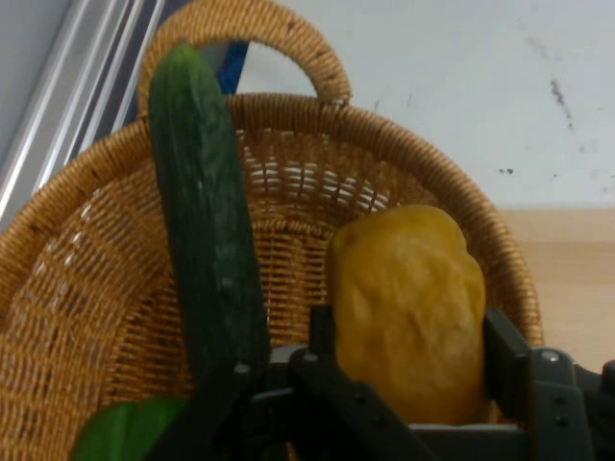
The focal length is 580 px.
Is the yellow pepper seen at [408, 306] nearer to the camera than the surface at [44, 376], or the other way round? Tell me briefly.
It looks like the yellow pepper seen at [408, 306] is nearer.

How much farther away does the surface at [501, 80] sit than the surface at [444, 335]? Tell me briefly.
Something like 0.236 meters.

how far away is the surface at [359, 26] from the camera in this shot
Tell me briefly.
0.422 meters.

